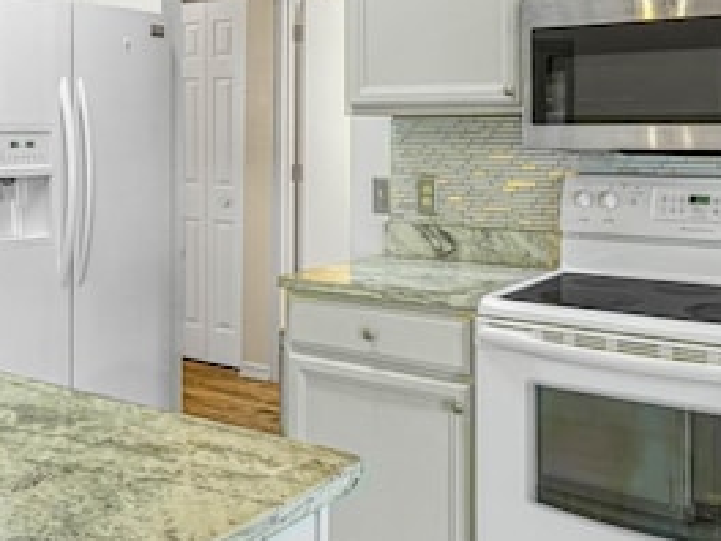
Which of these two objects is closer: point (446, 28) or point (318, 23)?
point (446, 28)

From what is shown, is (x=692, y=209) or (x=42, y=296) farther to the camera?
(x=42, y=296)

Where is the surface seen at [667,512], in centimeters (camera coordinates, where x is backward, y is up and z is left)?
(-209, -49, -63)

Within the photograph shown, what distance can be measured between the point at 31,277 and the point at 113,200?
1.35 feet

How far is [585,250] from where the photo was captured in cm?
265

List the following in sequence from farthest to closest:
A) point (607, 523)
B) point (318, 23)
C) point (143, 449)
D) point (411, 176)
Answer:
1. point (318, 23)
2. point (411, 176)
3. point (607, 523)
4. point (143, 449)

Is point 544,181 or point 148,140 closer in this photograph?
point 544,181

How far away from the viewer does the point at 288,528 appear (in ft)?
3.13

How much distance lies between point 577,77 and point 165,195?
70.4 inches

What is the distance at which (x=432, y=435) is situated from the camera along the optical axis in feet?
7.99

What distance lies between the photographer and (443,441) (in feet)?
7.93

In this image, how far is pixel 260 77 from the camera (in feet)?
15.7

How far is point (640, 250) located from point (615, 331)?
577mm

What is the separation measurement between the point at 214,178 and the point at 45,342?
2.08 metres

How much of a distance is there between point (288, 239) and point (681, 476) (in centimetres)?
301

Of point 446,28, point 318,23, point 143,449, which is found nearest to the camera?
point 143,449

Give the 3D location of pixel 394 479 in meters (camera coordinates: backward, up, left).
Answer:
(-2.51, -0.51, -0.08)

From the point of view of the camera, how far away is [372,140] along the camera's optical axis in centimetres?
376

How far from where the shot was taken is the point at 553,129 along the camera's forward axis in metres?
2.38

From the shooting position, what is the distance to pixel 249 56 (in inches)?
189

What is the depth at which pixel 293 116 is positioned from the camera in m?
4.77

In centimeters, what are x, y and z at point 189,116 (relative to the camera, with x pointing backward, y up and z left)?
(-505, 85, 94)

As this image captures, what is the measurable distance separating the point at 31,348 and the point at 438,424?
1.41 metres
